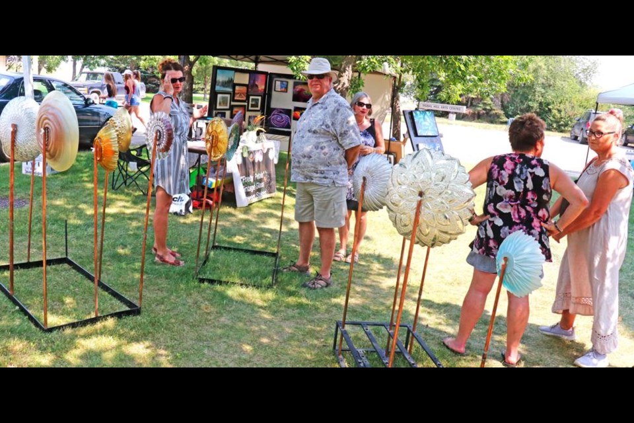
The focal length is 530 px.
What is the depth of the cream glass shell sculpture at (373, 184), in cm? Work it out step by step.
Edges: (375, 153), (364, 211)
Actual size ≈ 39.4 cm
Apparent size = √((375 − 364)² + (211 − 153)²) = 59 px
Depth = focal length × actual size / apparent size = 530 × 39.4 / 59 = 353.9 cm
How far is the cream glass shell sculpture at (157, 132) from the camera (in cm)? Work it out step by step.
Edges: (159, 111), (160, 158)
Actual size ≈ 32.4 cm
Apparent size = √((160 − 159)² + (158 − 111)²) = 47 px
Depth = focal length × actual size / apparent size = 530 × 32.4 / 47 = 365.4 cm
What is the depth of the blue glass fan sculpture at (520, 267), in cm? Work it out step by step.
Edges: (520, 230), (520, 297)
Actual size ≈ 29.1 cm
Apparent size = 297 − 230 = 67 px
Depth = focal length × actual size / apparent size = 530 × 29.1 / 67 = 230.2 cm
